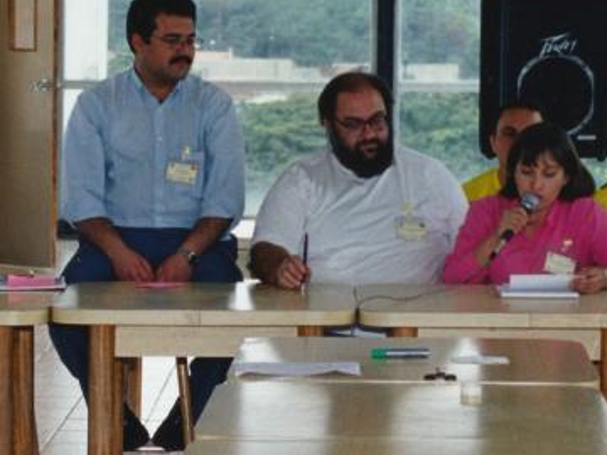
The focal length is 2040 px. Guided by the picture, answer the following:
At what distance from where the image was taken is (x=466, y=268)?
5.89 meters

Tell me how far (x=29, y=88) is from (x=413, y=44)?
107 inches

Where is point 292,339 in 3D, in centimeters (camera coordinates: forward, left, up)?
(471, 3, -26)

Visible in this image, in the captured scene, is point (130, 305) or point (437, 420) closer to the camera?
point (437, 420)

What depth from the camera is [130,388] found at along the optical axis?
7.10m

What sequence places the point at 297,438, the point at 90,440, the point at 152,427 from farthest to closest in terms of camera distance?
the point at 152,427 → the point at 90,440 → the point at 297,438

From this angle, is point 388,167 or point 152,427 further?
point 152,427

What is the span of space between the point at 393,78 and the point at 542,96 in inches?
183

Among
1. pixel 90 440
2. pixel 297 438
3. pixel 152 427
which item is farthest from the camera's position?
pixel 152 427

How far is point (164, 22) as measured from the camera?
6260 millimetres

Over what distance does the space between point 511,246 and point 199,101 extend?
46.8 inches

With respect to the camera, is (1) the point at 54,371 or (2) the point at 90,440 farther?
(1) the point at 54,371

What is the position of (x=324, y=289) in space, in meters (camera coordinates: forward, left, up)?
(5.76, -0.06, -0.17)

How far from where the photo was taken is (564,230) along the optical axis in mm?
5814

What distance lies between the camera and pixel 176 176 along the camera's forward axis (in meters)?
6.42

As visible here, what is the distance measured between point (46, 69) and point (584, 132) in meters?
4.84

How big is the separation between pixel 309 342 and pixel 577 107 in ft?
16.6

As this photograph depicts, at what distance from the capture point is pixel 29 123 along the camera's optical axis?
13.3 metres

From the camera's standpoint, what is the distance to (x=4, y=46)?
1323 cm

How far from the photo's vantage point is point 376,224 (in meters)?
6.17

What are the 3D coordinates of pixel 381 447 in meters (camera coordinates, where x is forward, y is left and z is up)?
(3.37, -0.13, -0.36)

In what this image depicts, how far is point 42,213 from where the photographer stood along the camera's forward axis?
13225mm

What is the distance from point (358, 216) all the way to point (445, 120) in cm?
805
